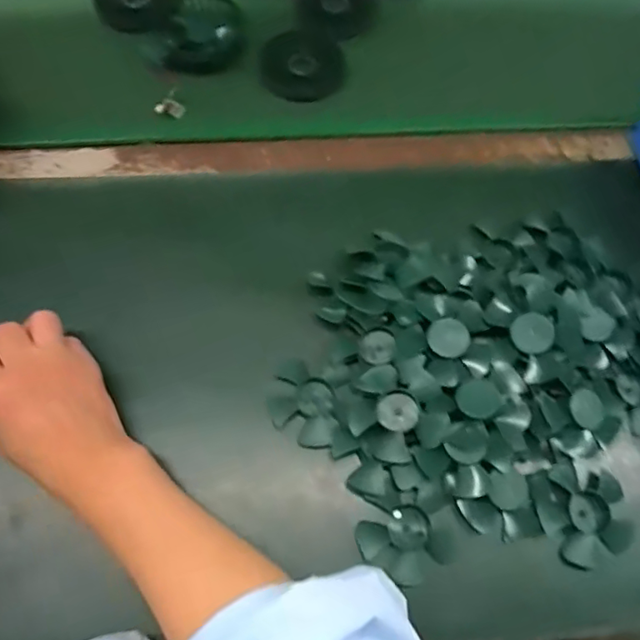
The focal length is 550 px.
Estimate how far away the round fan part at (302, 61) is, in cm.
57.3
